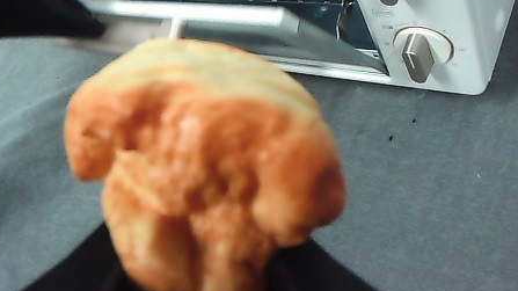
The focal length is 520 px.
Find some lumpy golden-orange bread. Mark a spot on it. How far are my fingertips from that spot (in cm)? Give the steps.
Where the fingertips would meet: at (199, 198), depth: about 12.3 cm
Lumpy golden-orange bread: at (203, 167), depth: about 7.9 cm
Ahead = object depth - fingertip depth = 7.9 - 12.3 = -4.4 cm
Right of the fingertips: about 0.0 cm
Down from the fingertips: about -1.5 cm
Distance = sqrt(ahead^2 + right^2 + down^2) = sqrt((-4.4)^2 + 0.0^2 + (-1.5)^2) = 4.6 cm
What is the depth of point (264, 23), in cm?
34.6
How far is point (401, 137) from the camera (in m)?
0.400
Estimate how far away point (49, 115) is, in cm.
62.7
